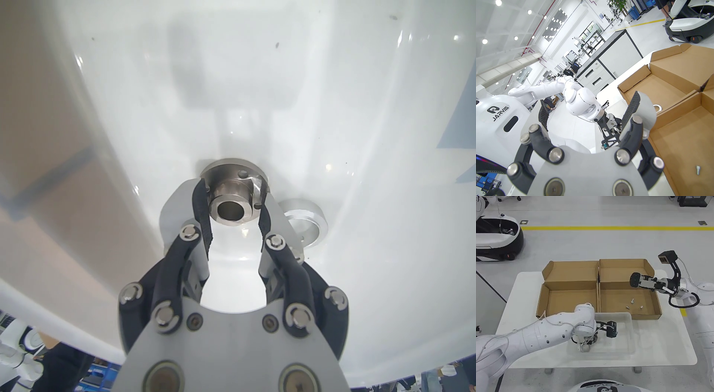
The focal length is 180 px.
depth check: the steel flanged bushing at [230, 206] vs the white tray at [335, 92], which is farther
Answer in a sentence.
Measured from the camera, the farther of the steel flanged bushing at [230, 206] and the white tray at [335, 92] is the steel flanged bushing.
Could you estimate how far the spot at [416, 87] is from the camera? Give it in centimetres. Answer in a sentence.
Along the camera's viewing axis, the spot at [416, 87] is 8.6 centimetres out.
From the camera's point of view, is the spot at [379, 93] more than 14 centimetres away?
no
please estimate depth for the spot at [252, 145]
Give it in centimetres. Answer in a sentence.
Looking through the camera, the spot at [252, 145] is about 11.4 centimetres away.
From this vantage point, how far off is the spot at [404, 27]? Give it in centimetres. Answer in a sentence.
The estimated depth of the spot at [404, 27] from the camera is 7.1 centimetres.
